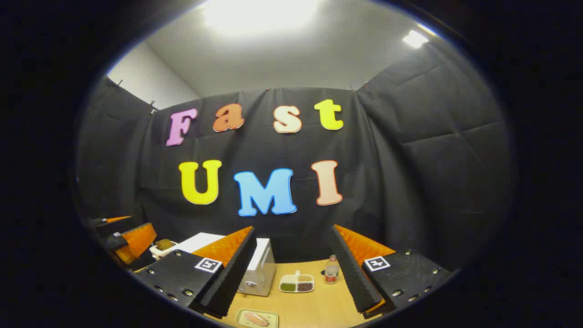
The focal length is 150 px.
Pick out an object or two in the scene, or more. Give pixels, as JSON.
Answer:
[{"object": "divided dish", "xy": [297, 283]}, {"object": "light wooden table", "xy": [314, 305]}]

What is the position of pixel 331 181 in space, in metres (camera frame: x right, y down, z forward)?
(0.233, 0.093, 0.845)

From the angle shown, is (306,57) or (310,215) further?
(306,57)

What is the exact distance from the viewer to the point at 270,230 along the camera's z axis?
78.5 cm

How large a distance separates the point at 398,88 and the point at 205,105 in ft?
4.39

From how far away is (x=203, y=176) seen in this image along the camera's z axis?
808 mm

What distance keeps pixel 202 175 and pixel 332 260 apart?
894 millimetres

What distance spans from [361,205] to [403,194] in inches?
11.16

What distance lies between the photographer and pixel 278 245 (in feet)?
2.52

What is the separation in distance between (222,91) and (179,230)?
2564 millimetres

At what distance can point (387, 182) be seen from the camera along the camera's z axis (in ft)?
2.20

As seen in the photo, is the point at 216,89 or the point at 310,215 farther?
the point at 216,89

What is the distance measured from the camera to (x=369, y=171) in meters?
0.81

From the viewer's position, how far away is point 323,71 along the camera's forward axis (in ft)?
5.76

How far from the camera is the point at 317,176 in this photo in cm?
85.3

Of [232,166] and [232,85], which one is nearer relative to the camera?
[232,166]

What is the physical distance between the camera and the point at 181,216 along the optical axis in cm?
73.6

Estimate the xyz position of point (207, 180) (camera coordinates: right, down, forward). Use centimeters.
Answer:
(-54.2, 9.5, 80.8)
